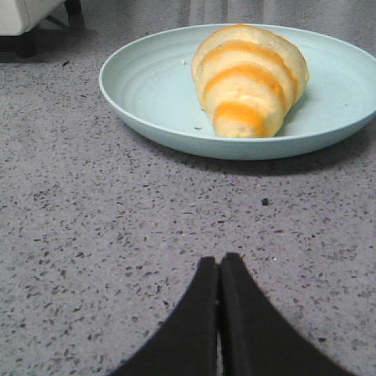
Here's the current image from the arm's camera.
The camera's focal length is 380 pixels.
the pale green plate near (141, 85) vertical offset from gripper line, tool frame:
3.4 cm up
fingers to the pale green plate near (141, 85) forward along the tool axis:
20.9 cm
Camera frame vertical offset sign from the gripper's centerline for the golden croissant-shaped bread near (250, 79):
up
